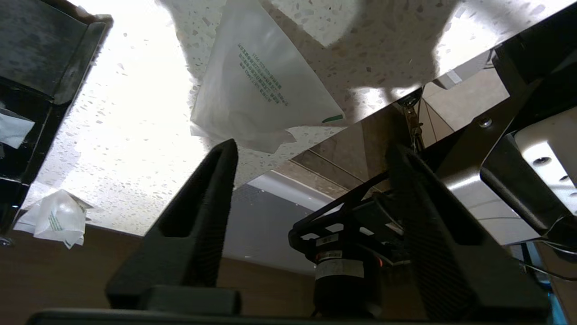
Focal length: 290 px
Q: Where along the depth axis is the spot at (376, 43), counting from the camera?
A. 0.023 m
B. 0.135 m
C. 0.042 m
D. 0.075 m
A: B.
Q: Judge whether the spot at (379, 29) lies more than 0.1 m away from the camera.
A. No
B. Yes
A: B.
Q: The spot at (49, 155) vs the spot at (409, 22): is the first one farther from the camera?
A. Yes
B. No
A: A.
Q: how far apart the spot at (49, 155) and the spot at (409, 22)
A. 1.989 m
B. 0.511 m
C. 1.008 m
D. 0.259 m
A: D.
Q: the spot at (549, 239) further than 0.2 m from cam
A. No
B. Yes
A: B.
